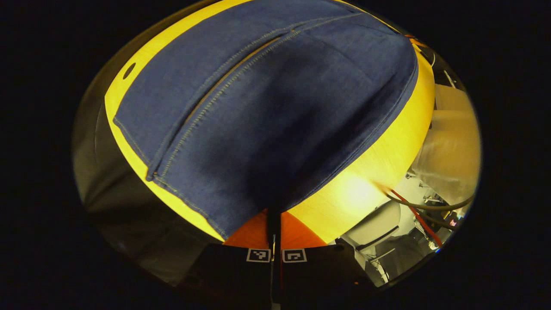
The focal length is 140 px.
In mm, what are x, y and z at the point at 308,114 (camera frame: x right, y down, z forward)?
(34, -51, 134)

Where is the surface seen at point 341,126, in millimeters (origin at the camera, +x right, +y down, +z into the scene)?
(72, -39, 137)

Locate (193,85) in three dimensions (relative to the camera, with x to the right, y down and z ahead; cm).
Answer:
(-9.3, -9.3, 11.4)

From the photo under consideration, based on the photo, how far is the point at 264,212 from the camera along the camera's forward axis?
0.130 metres

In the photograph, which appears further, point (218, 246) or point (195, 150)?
point (195, 150)

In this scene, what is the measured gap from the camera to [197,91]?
0.118 metres

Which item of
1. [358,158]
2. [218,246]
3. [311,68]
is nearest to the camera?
[218,246]

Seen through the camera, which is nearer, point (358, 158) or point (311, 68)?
point (311, 68)

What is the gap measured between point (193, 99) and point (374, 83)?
217 millimetres

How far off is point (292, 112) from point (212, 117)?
0.276ft

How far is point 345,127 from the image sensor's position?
13.7 cm

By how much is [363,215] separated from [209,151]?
267 millimetres

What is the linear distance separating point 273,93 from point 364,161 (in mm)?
147

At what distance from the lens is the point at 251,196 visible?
6.33 inches

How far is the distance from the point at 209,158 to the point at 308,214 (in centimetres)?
16.1

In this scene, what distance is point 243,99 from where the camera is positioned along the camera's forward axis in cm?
12.5

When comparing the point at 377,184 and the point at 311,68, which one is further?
the point at 377,184

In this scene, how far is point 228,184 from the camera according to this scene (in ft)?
0.517

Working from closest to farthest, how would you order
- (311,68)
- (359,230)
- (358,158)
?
(311,68), (358,158), (359,230)

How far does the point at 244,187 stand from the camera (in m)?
0.159

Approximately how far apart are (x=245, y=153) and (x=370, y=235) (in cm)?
94.4

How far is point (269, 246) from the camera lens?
7.7 centimetres

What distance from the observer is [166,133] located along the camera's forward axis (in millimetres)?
132
